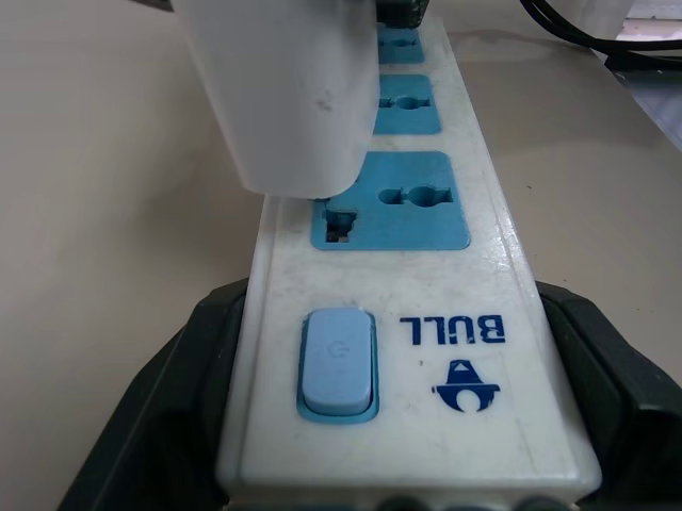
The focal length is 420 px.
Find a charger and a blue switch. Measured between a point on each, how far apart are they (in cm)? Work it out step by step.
Charger: at (288, 91), depth ≈ 5.8 cm
Blue switch: at (338, 362), depth ≈ 6.4 cm
Gap across the image ≈ 4.0 cm
Depth gap = 6.4 − 5.8 = 0.6 cm
Total distance = √(gap across the image² + depth gap²) = √(4.0² + 0.6²) = 4.0 cm
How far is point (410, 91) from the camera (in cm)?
11.6
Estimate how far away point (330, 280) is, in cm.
7.6
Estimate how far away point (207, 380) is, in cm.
6.2
